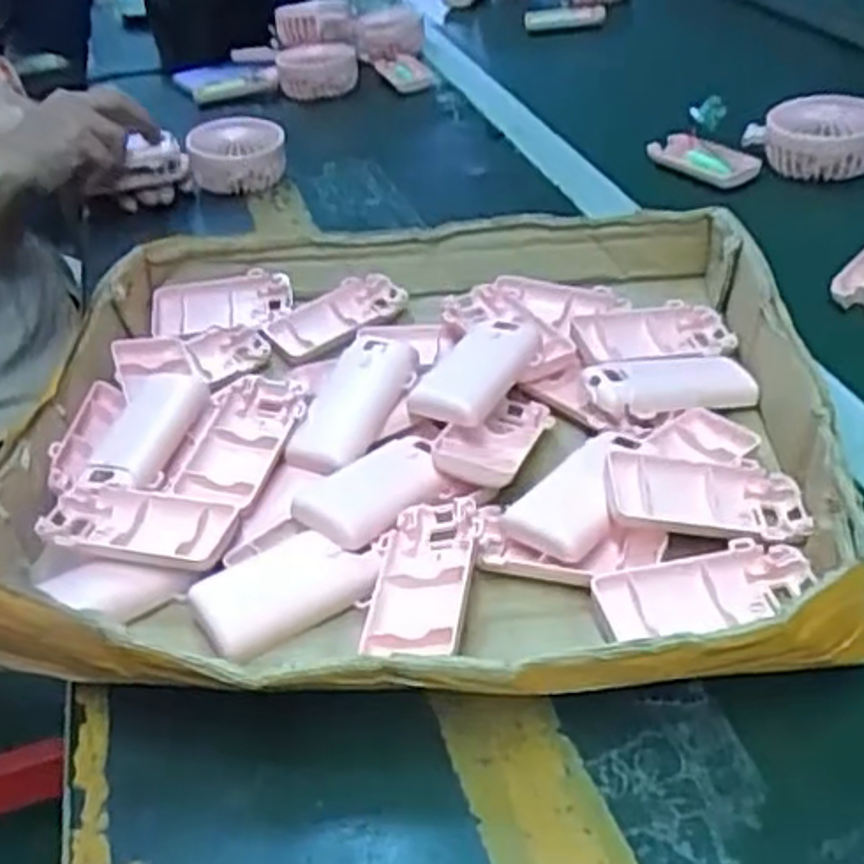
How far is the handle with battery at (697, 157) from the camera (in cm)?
82.4
